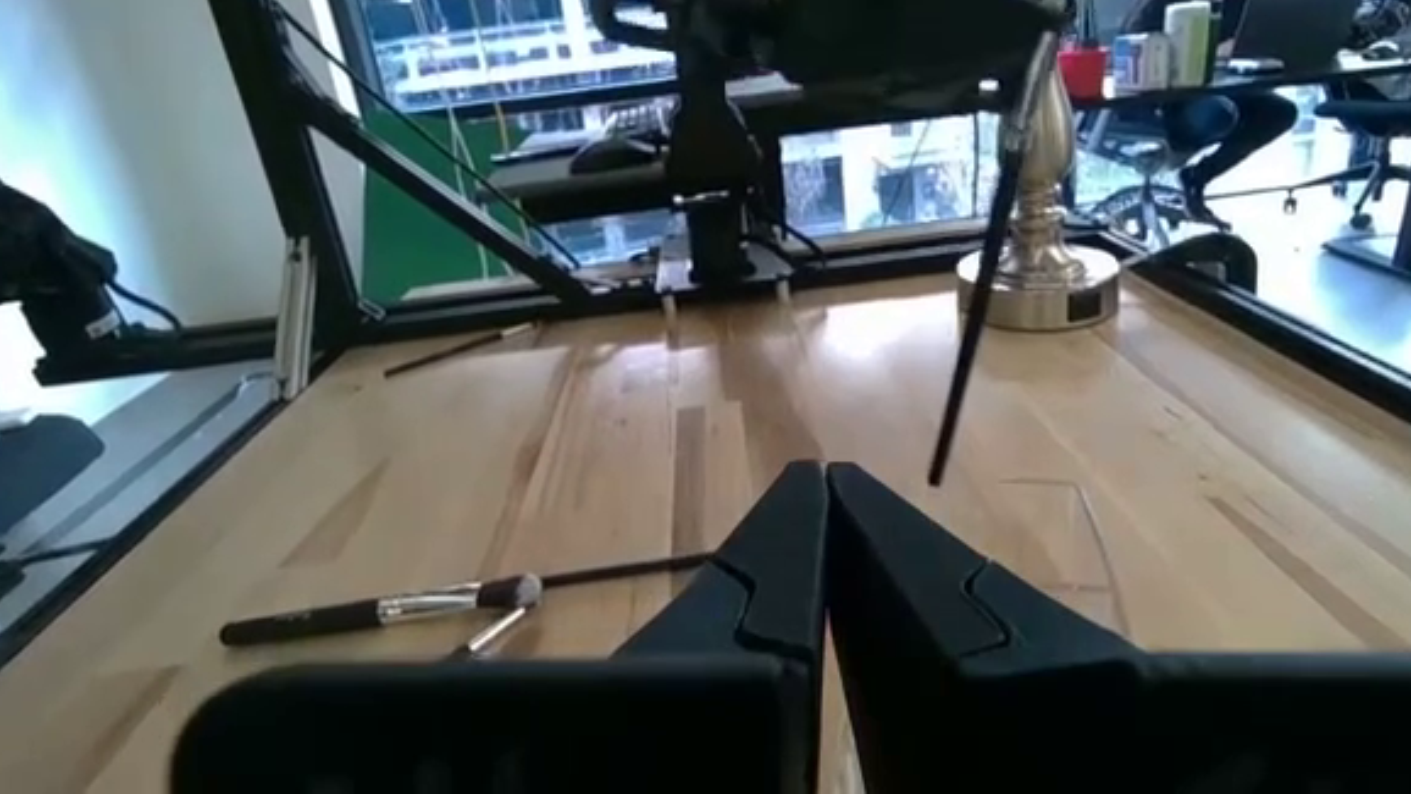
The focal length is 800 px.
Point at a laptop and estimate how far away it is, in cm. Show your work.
Location: (1295, 28)
Edge pixels: (1238, 32), (1350, 22)
Span in the image = √((1350 − 1238)² + (32 − 22)²) = 112 px
Actual span ≈ 34.8 cm
Distance = focal length × actual span / span in the image = 800 × 34.8 / 112 = 248.6 cm
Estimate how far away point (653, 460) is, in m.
0.488
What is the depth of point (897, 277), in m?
0.772
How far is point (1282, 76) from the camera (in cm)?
247.9
